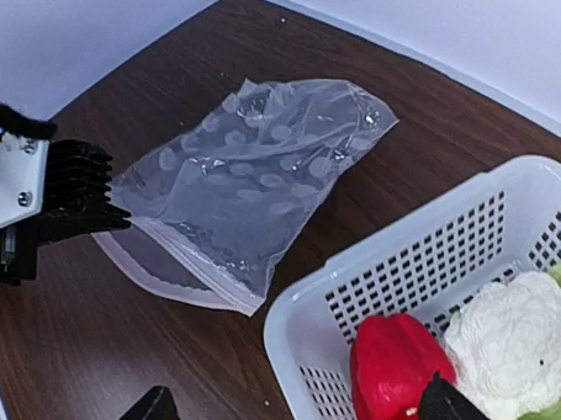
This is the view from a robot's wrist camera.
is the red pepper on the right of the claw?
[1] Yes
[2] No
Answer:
1
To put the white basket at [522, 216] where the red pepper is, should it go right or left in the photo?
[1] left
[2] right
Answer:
1
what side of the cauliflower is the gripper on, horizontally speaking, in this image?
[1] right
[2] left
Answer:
2
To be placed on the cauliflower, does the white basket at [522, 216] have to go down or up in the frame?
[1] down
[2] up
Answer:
1
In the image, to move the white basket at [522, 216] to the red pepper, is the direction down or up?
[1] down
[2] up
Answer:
1
